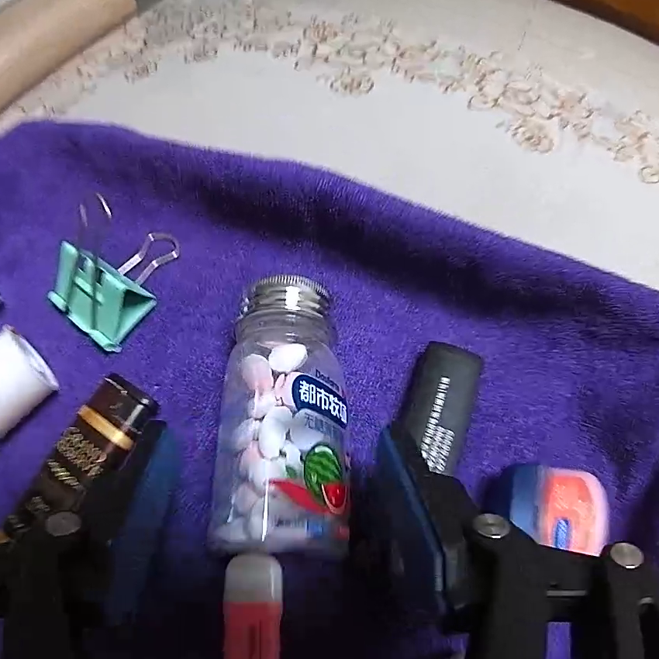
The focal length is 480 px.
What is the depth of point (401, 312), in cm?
16.6
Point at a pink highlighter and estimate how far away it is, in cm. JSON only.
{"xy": [252, 578], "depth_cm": 11.5}
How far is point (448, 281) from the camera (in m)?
0.156
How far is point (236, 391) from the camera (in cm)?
13.7
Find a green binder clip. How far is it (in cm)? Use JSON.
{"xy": [97, 295], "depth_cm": 16.7}
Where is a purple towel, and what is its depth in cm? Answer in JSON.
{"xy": [605, 376], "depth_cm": 13.4}
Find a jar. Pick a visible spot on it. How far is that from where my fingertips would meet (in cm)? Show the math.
Where the fingertips would meet: pixel (280, 444), depth: about 12.9 cm
Jar: pixel (282, 463), depth: about 12.3 cm
Forward = object depth - fingertip depth = 12.3 - 12.9 = -0.6 cm
Right of the fingertips: about 0.0 cm
Down from the fingertips: about 0.4 cm
Total distance = sqrt(forward^2 + right^2 + down^2) = sqrt((-0.6)^2 + 0.0^2 + 0.4^2) = 0.7 cm
